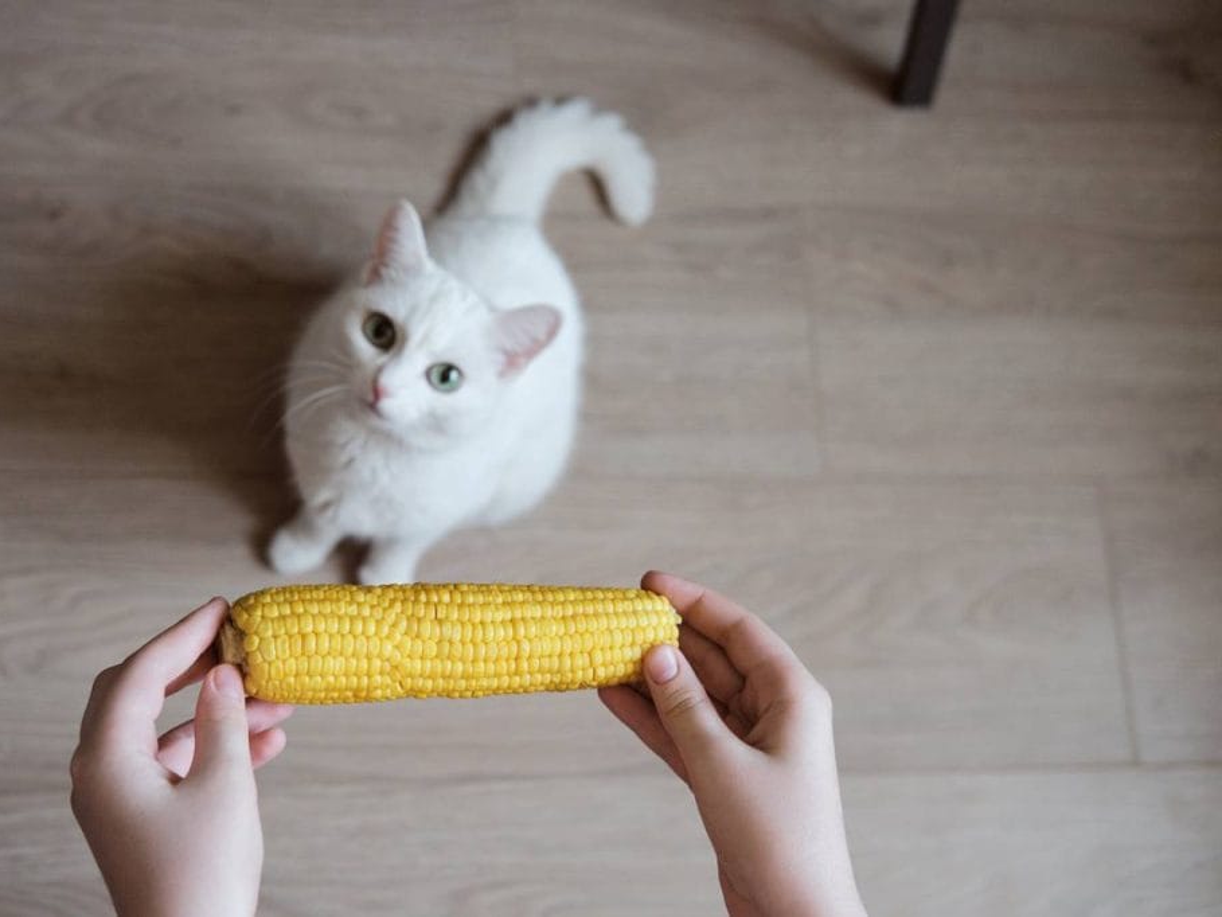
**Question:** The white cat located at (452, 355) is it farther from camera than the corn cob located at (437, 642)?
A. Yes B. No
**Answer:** A. Yes

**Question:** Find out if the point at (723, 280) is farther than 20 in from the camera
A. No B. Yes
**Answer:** B. Yes

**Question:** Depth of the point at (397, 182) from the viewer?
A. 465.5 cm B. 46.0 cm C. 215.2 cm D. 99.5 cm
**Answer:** D. 99.5 cm

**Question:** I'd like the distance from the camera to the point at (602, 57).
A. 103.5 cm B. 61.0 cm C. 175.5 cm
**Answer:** A. 103.5 cm

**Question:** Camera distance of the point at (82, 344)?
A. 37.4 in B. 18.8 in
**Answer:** A. 37.4 in

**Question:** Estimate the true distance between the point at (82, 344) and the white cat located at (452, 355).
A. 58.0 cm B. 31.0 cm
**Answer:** B. 31.0 cm

